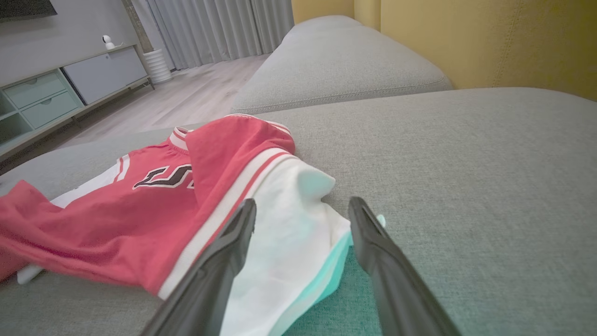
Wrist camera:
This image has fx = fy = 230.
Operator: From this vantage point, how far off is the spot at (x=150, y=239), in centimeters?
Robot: 16.8 centimeters.
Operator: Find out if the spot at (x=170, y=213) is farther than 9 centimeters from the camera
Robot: Yes.
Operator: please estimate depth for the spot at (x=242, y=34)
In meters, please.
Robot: 3.235 meters.
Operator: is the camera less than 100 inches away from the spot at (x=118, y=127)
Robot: Yes.
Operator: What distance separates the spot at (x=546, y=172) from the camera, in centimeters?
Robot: 17.4 centimeters.
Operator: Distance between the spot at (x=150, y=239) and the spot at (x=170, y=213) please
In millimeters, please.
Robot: 23 millimeters.
